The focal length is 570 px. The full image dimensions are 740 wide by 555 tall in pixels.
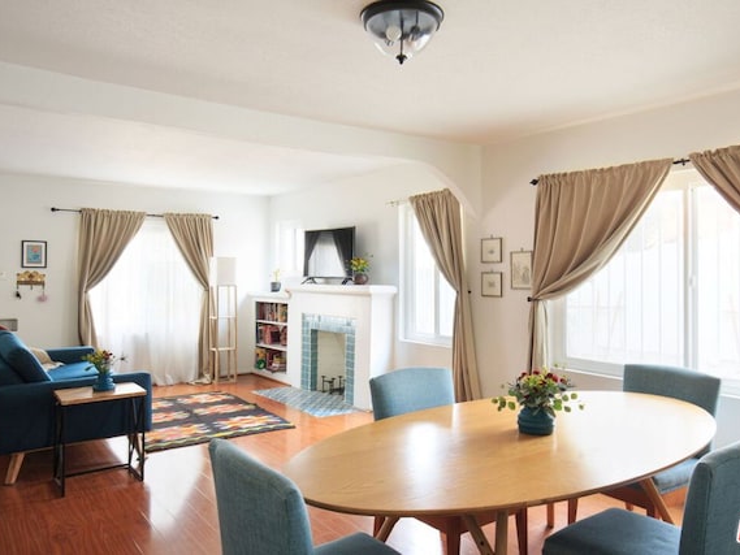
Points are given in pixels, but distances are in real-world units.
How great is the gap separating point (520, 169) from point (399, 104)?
1.33m

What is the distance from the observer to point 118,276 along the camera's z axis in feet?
23.3

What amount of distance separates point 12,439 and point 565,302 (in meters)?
3.92

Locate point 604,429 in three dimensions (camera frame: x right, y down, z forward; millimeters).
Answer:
(964, 626, 2327)

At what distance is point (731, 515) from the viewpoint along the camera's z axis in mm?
1583

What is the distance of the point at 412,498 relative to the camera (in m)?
1.61

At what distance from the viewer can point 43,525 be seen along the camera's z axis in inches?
128

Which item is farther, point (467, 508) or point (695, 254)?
point (695, 254)

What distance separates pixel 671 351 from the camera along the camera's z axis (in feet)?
11.7

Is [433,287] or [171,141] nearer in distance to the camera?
[171,141]

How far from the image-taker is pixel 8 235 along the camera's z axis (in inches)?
253

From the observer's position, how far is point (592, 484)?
173 cm

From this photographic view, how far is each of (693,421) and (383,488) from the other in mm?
1585

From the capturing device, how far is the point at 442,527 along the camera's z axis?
6.81 feet

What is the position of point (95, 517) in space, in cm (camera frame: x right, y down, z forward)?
(-159, 139, 334)

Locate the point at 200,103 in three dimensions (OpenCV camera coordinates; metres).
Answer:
(-1.01, -1.05, 3.45)

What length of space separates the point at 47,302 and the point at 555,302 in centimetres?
564

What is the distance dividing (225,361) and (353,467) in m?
6.25

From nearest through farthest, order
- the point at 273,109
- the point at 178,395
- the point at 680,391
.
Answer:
the point at 680,391 → the point at 273,109 → the point at 178,395

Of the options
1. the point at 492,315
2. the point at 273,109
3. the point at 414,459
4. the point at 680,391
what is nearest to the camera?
the point at 414,459

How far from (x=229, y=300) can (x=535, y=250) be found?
15.8ft

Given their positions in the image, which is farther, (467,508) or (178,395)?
(178,395)

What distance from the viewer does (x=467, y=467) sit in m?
1.88
